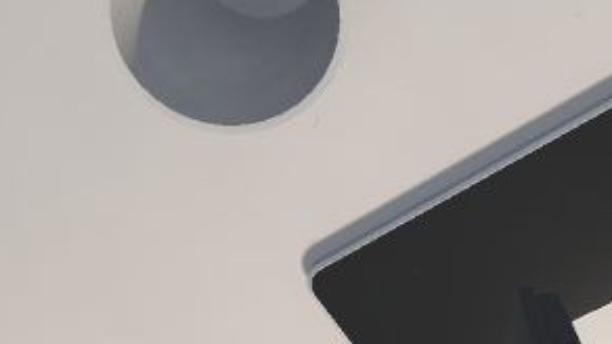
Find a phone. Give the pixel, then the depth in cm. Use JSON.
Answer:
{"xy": [522, 225], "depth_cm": 45.7}

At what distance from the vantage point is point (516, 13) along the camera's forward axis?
1.413 feet

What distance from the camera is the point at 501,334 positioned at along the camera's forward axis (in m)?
0.479

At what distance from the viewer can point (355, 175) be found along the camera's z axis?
46.5 cm

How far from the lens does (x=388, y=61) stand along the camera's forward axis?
1.456 ft

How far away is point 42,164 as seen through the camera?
1.573 feet

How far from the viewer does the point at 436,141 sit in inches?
17.93
